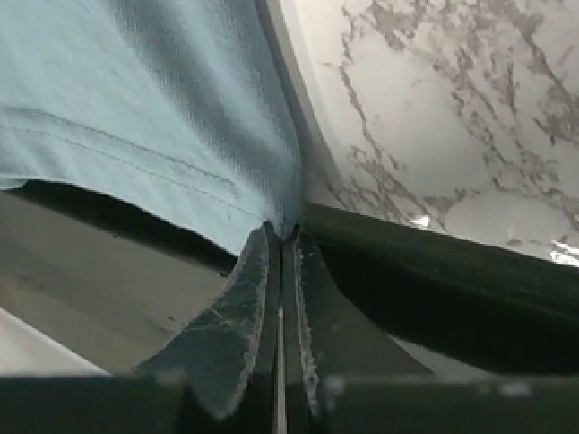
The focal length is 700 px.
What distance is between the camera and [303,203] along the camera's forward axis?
0.502ft

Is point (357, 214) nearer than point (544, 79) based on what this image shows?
No

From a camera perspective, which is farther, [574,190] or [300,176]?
[300,176]

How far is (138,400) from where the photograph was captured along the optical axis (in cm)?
3.5

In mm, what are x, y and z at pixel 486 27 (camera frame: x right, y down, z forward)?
(27, -26, 94)

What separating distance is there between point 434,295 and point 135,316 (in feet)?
0.49

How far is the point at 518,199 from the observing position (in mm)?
113

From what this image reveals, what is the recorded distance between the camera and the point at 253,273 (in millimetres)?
115

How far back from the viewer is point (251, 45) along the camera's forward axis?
0.12m

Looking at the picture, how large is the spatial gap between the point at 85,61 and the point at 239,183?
0.05 metres

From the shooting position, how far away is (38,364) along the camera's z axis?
0.47 meters

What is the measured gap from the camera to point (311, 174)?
14.5 centimetres

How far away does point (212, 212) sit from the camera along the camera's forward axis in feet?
0.56

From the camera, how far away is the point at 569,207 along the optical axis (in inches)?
4.23

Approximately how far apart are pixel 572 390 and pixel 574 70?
0.07 metres

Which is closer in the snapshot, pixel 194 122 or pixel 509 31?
pixel 509 31

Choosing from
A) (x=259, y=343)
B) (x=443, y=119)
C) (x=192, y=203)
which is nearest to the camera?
(x=259, y=343)

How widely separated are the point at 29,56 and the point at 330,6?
10.5 cm

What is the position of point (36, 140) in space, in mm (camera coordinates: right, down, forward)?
(-76, -23, 209)

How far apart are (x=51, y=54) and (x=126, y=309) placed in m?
0.13

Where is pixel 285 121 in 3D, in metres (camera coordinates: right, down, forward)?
(-0.001, -0.019, 0.134)

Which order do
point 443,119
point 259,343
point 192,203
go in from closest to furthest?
point 259,343
point 443,119
point 192,203

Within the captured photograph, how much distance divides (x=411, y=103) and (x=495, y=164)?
0.054 feet
